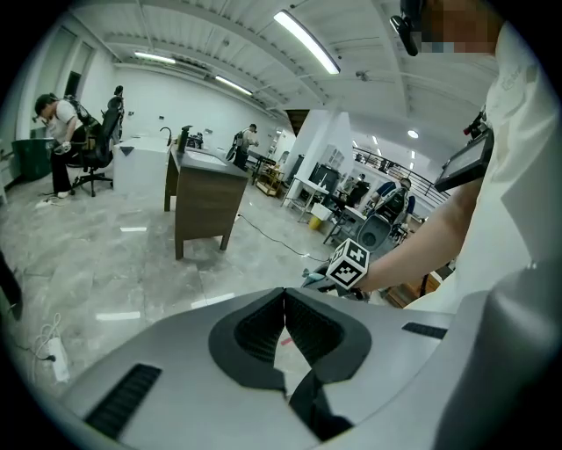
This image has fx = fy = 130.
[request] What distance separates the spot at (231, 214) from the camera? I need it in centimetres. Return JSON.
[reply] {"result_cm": 100.6}
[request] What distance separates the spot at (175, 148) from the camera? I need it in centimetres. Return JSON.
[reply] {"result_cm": 80.9}
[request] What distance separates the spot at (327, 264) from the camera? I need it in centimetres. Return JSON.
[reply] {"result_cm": 37.2}
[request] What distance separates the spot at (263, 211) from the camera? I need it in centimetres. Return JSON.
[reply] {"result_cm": 236.2}
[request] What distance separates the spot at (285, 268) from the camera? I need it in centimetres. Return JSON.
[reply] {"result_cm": 135.8}
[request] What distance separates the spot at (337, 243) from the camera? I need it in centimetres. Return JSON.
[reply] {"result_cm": 251.0}
